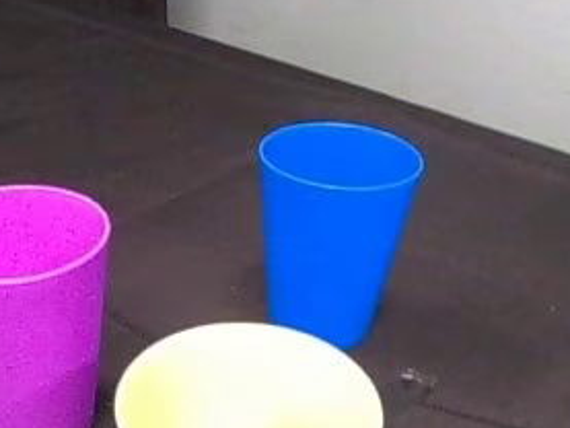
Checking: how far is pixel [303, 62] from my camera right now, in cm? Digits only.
102.6
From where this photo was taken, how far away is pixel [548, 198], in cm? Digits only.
49.5
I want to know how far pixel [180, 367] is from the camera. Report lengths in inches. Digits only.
8.2
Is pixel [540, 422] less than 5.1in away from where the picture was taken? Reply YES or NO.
NO
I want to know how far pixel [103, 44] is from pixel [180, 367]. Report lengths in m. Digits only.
0.544
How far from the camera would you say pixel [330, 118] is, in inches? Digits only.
23.0
